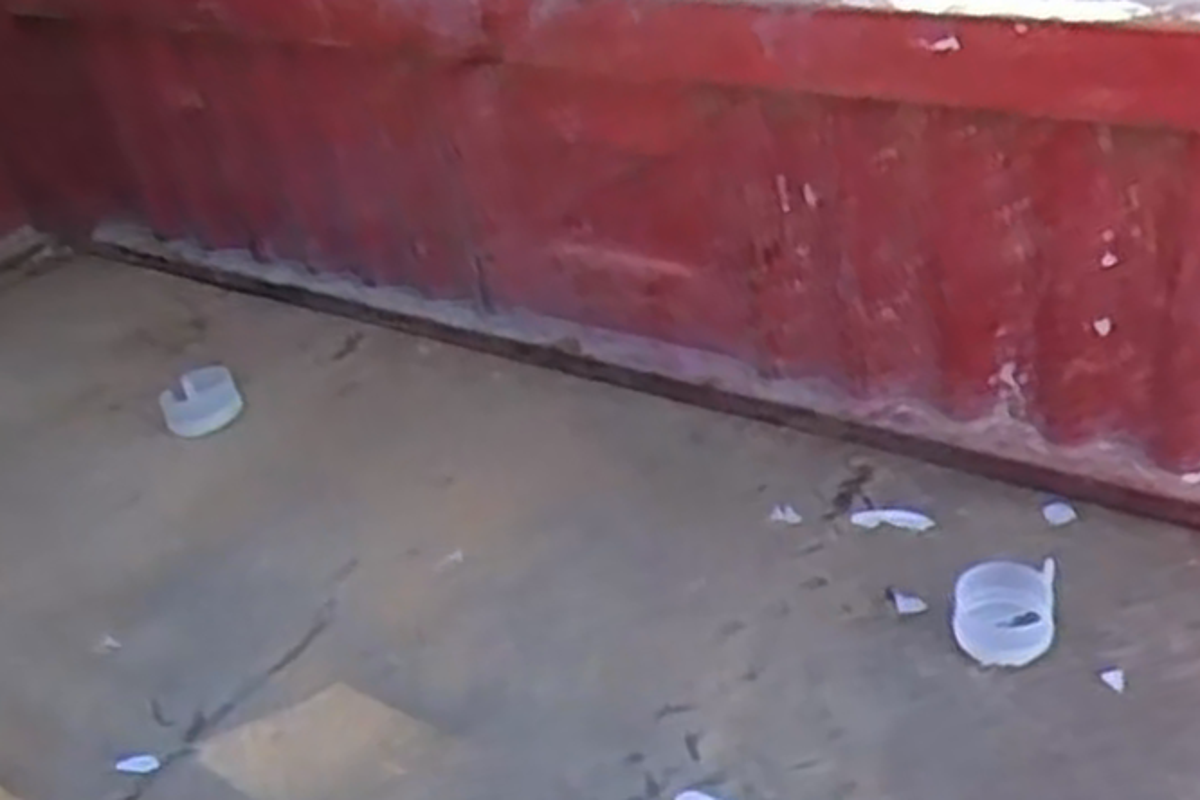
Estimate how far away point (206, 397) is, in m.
1.075
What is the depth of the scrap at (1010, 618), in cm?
83.1
